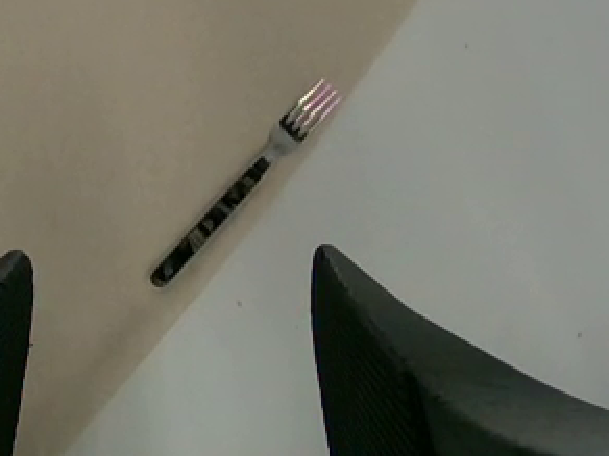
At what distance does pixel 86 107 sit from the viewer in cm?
55.8

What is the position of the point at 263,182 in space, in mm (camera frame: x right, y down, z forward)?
(-31, -35, 613)

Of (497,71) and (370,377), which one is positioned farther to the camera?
(497,71)

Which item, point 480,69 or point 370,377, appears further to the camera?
point 480,69

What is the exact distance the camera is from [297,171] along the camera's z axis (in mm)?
631

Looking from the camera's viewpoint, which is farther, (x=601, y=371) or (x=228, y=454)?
(x=601, y=371)

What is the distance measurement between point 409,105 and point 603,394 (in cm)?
28.1

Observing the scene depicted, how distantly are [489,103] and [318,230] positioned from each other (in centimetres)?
22.9

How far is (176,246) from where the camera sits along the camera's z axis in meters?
0.56

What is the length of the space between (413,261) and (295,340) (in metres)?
0.13

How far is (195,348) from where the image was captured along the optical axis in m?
0.55

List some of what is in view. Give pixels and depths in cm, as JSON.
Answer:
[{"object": "napkin", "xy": [101, 86], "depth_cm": 56.8}, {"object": "fork", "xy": [247, 186], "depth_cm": 60.0}]

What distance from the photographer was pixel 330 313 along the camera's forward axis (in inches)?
5.06

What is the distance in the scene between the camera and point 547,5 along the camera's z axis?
834 millimetres

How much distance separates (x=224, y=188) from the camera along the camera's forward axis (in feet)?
1.95

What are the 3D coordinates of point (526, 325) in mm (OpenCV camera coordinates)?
(174, 76, 698)

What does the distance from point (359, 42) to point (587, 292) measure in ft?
0.94

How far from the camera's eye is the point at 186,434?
1.749 ft
